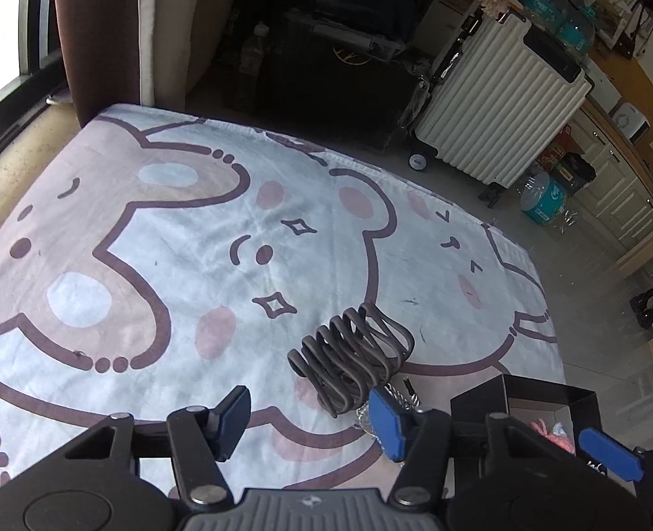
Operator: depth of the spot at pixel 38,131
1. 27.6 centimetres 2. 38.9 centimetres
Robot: 2
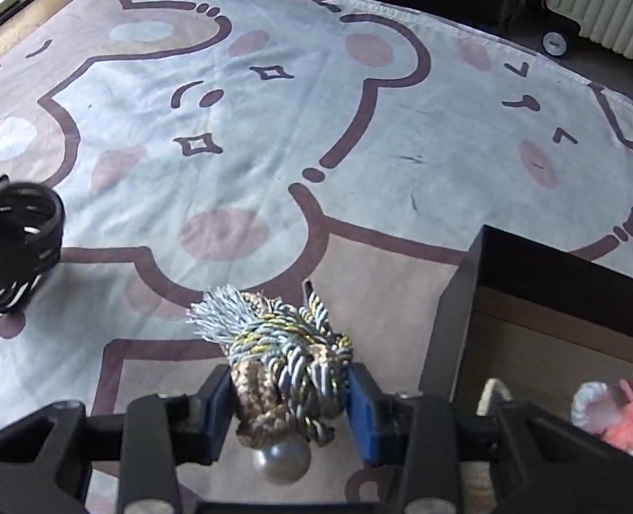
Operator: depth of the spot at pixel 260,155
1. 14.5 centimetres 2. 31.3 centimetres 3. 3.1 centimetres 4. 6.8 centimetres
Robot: 2
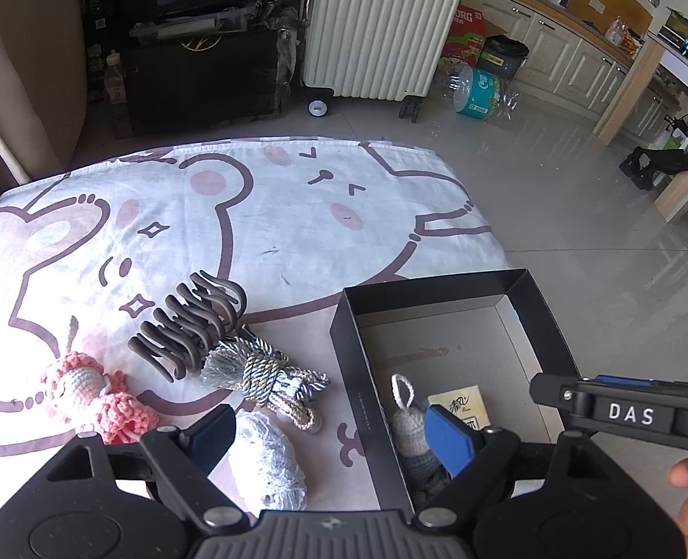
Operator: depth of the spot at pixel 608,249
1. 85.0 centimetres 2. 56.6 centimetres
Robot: 1
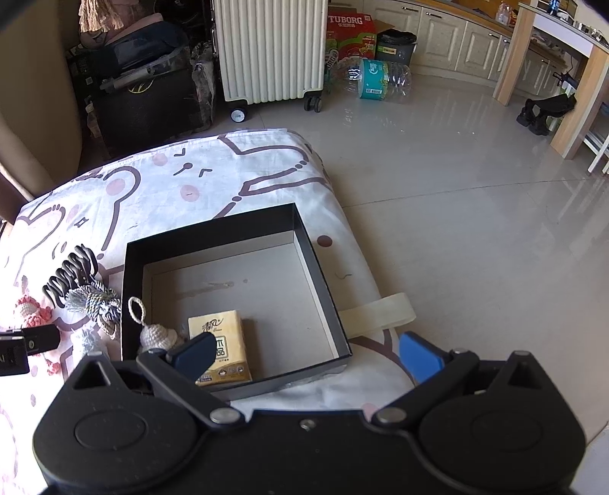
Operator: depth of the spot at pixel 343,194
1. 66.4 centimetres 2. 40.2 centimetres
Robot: 1
